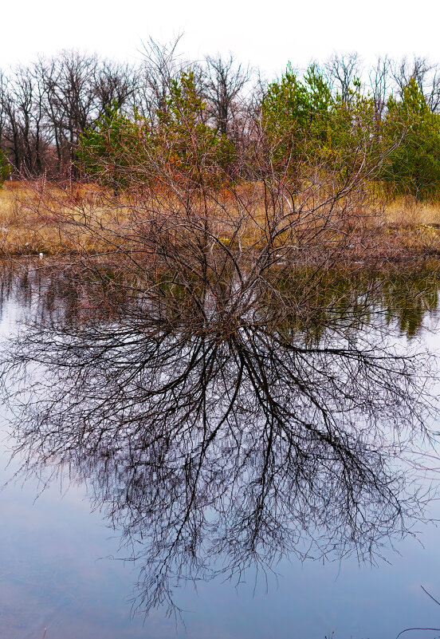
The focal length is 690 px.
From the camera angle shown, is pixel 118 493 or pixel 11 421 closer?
pixel 118 493

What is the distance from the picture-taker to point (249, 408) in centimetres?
620

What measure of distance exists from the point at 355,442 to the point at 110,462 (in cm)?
192

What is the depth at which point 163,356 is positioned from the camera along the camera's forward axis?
26.0 feet

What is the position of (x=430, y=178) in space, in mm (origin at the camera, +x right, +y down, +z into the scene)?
(7492, -5014, 24516)

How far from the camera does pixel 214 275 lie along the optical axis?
9781 mm

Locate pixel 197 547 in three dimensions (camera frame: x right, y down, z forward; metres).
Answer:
(-0.13, 1.28, 3.86)

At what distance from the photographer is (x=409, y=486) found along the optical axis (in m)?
4.67

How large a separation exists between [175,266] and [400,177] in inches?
677

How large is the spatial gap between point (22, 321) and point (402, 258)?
1166 centimetres

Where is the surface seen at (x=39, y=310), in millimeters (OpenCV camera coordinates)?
(-3048, -148, 11648)

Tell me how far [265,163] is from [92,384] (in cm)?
326

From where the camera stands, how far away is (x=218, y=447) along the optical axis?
17.3 ft

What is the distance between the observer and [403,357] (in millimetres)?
8273

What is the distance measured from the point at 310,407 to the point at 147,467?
196 cm

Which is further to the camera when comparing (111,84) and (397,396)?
(111,84)

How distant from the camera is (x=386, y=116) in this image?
19453mm

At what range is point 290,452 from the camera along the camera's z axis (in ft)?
17.0

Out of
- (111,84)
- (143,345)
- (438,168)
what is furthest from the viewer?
(111,84)

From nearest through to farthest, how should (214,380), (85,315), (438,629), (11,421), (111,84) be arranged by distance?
(438,629) → (11,421) → (214,380) → (85,315) → (111,84)

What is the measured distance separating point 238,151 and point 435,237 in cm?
1422

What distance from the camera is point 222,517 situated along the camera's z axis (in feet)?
13.7
